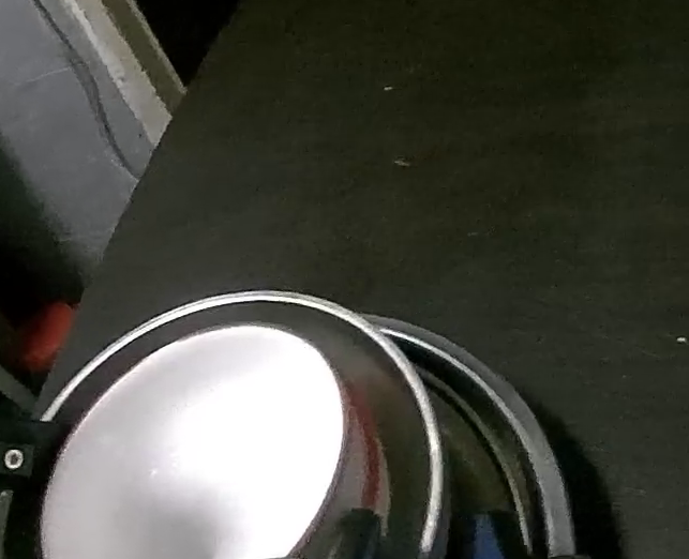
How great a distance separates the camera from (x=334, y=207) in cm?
33.5

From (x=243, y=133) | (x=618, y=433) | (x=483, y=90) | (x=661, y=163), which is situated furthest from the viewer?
(x=243, y=133)

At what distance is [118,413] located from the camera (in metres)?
0.19

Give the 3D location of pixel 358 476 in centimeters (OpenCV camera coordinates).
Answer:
(0.2, 3.9, 15.5)

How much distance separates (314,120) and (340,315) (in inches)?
8.48

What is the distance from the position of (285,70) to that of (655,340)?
256mm

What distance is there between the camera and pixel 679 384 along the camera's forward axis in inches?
9.06

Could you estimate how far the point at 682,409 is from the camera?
0.739ft

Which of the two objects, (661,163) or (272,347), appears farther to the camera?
(661,163)

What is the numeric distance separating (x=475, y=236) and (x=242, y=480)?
0.16 metres

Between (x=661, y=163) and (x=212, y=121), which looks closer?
(x=661, y=163)

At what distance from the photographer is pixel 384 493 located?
0.16 meters

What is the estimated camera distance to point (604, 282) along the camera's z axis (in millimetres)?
264

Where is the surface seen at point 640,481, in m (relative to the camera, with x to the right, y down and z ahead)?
(0.086, 0.059, 0.216)

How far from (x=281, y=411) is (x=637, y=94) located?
0.753 feet

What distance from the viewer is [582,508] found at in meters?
0.22

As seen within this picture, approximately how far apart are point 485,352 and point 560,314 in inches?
1.14

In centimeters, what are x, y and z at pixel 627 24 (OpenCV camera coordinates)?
(13.3, -12.5, 35.1)

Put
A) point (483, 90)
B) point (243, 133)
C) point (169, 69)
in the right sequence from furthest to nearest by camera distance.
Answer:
point (169, 69) > point (243, 133) > point (483, 90)

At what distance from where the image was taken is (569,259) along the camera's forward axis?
27.6cm

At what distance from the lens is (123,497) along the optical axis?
0.18m

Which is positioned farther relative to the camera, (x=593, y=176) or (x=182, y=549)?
(x=593, y=176)

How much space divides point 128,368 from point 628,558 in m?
0.15
